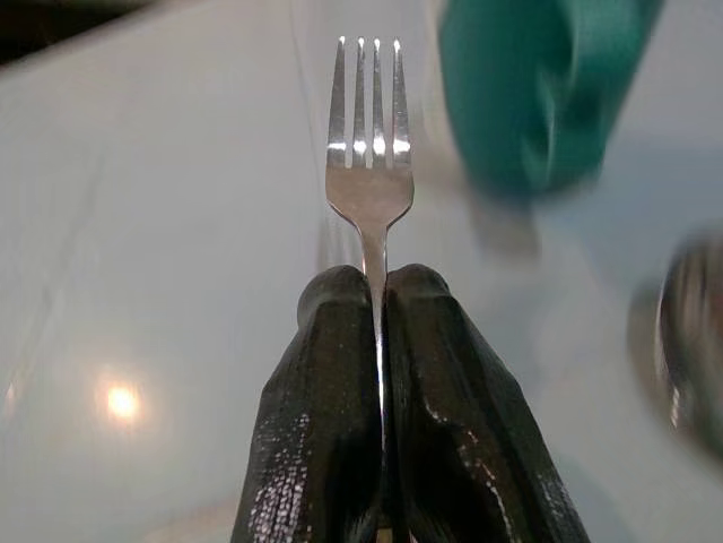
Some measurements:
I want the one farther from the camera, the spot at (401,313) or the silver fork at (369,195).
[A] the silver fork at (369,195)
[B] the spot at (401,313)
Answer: [A]
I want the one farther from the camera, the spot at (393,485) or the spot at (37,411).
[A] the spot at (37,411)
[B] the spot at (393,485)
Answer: [A]
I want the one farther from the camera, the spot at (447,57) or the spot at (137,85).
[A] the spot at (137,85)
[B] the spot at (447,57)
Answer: [A]
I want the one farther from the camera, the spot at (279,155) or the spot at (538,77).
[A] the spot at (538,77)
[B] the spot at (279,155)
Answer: [B]
